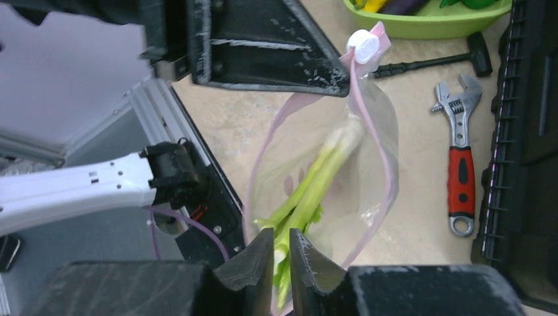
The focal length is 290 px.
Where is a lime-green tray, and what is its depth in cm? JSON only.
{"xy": [450, 22], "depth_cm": 42.9}
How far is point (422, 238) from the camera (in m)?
0.432
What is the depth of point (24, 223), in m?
0.314
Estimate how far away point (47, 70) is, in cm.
50.9
